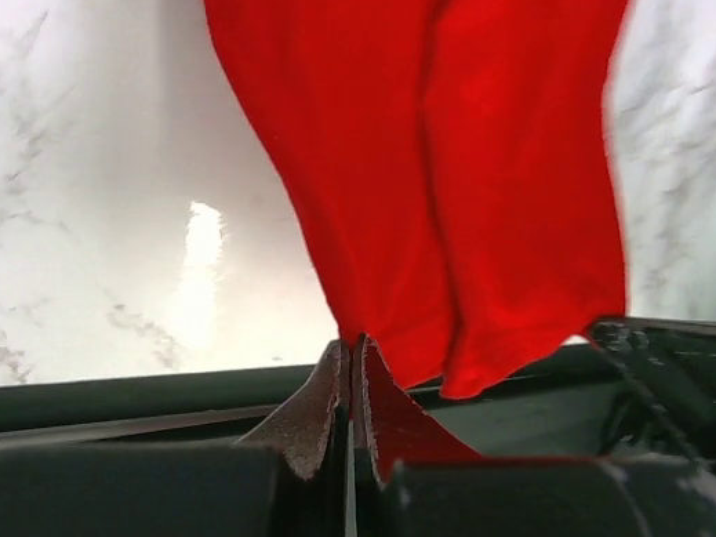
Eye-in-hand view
Operator: Give the depth of pixel column 560, row 32 relative to the camera. [inches]
Robot: approx. 10.0 inches
Operator: Give the depth of pixel column 440, row 454 relative to the camera. [inches]
Robot: approx. 2.9 inches
Operator: Give the depth of pixel column 364, row 384 relative to the camera. [inches]
Robot: approx. 4.2 inches
Operator: Give the depth of pixel column 247, row 218 relative to the camera. [inches]
Robot: approx. 8.7 inches
